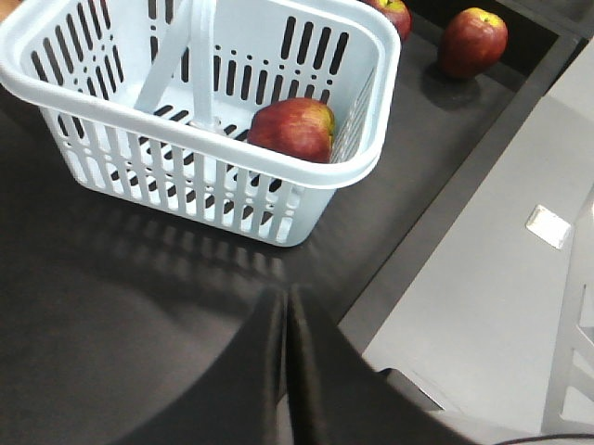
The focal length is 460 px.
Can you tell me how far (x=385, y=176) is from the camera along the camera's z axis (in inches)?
19.18

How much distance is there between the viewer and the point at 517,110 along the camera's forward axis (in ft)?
1.544

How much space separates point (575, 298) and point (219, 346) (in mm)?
342

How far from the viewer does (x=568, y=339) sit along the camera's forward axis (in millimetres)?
426

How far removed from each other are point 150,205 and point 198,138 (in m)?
0.144

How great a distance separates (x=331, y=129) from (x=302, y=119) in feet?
0.122

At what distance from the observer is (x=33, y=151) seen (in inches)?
17.04

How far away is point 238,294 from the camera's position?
1.267 ft

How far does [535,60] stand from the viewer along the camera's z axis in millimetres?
611

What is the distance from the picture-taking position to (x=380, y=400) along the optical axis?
68mm

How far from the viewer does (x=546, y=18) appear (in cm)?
59.8

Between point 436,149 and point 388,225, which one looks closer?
point 388,225

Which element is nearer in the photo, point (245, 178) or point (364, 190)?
point (245, 178)

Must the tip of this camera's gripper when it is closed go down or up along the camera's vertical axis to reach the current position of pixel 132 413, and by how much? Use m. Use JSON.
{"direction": "down", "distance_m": 0.117}

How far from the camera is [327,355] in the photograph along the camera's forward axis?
0.270 ft

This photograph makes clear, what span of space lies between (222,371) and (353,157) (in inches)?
9.36

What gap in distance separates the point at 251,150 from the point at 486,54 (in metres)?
0.403

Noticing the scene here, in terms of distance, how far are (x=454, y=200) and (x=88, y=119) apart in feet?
0.956

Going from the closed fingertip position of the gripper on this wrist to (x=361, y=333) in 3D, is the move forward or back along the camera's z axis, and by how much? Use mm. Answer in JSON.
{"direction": "forward", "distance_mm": 197}

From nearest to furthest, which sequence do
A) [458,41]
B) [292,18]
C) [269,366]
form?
[269,366] < [292,18] < [458,41]

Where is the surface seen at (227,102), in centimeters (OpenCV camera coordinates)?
(-6.2, -10.8, 49.0)

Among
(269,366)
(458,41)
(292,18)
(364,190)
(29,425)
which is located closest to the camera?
(269,366)

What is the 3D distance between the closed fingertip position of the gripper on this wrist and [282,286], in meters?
0.281

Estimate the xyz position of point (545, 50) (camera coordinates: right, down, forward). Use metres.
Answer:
(0.333, -0.198, 0.595)

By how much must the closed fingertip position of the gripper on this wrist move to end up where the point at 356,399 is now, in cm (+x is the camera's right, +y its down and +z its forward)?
(1.0, -0.1, -5.2)

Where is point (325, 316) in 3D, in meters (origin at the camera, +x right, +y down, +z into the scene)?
(0.008, 0.024, 0.098)

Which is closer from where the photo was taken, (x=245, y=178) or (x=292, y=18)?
(x=245, y=178)
